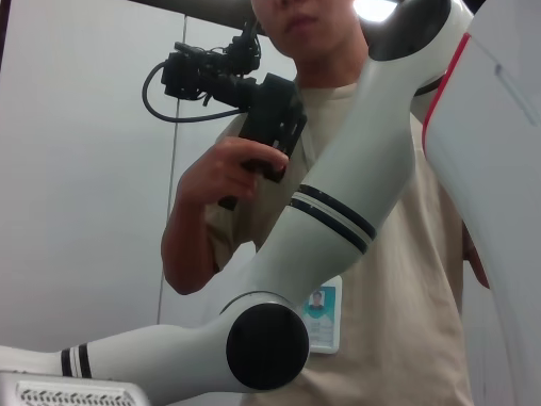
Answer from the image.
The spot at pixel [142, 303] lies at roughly 1.20 meters from the camera.
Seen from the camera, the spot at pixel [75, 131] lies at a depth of 1.23 meters.
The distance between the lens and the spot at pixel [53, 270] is 1.15 meters.
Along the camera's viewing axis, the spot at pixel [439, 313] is 0.76 meters out.
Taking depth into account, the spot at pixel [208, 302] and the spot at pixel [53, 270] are 0.29 meters apart.
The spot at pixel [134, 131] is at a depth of 1.28 meters.
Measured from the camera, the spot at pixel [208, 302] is 1.24 meters away.
